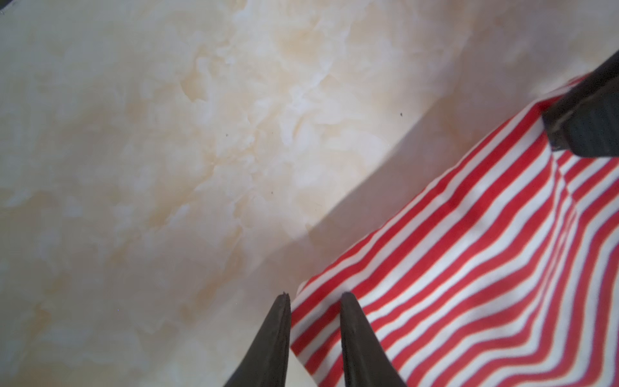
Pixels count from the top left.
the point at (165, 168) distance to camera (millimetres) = 128
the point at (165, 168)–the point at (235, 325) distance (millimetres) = 94
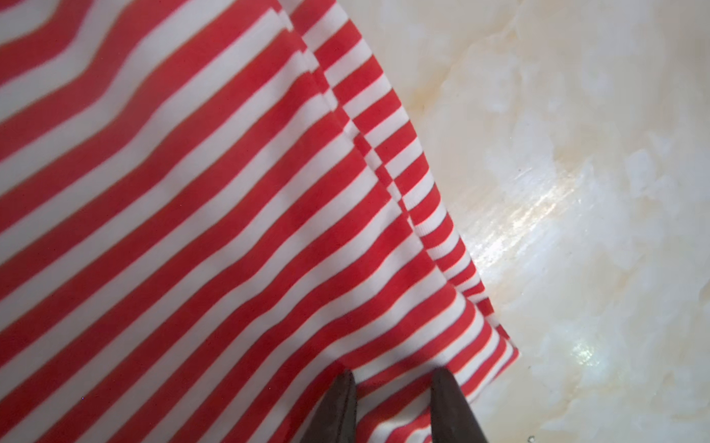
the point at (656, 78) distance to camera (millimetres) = 110
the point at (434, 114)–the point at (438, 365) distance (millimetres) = 68
